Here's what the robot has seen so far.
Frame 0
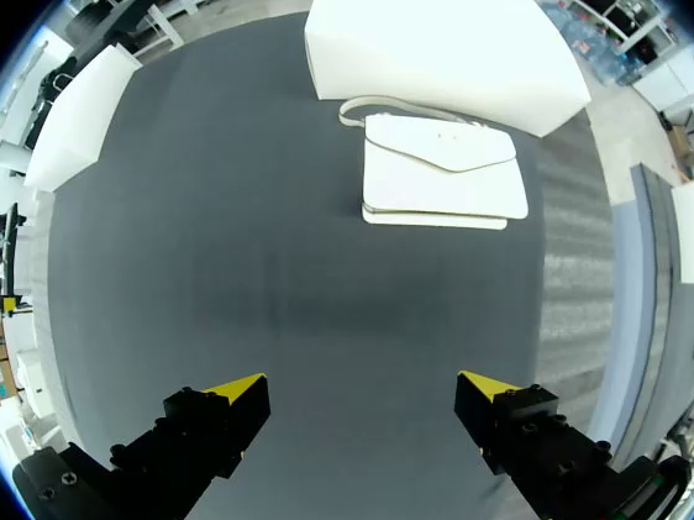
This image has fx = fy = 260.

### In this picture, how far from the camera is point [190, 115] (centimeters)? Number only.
35.8

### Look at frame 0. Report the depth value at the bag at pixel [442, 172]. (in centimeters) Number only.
26.5

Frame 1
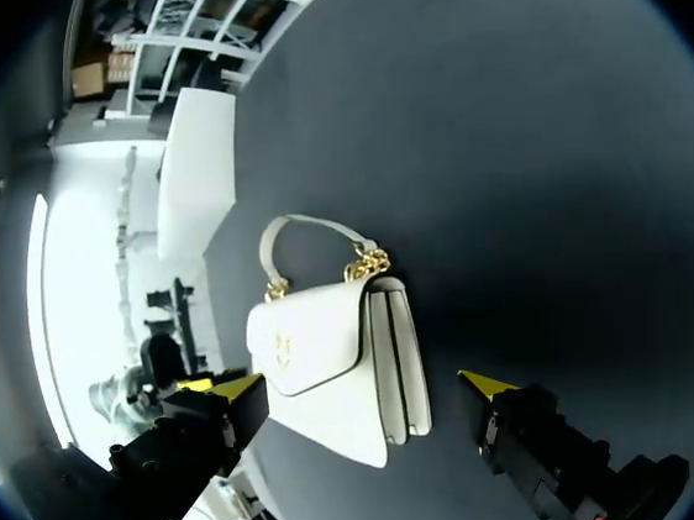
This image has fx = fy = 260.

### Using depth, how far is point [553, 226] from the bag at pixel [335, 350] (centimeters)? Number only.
15.8

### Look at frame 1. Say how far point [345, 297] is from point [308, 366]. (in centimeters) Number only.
6.8

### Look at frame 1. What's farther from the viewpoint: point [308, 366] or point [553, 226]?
point [308, 366]

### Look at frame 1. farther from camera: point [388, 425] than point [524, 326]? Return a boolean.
True

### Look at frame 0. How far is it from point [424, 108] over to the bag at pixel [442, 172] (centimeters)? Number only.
14.1

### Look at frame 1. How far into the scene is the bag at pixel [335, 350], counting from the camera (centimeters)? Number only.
16.7

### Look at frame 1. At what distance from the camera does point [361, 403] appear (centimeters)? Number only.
15.3

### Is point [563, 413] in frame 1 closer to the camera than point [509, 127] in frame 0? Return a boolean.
True

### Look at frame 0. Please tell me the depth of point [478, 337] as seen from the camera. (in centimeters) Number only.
30.7

